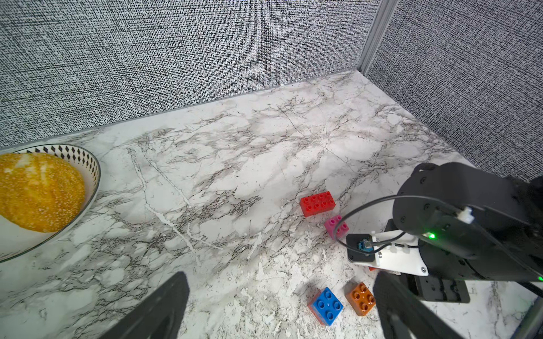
<question>What would you say the width of the blue brick at (327, 306) is? Measure in inches.</question>
<answer>For the blue brick at (327, 306), the width is 1.4 in.</answer>
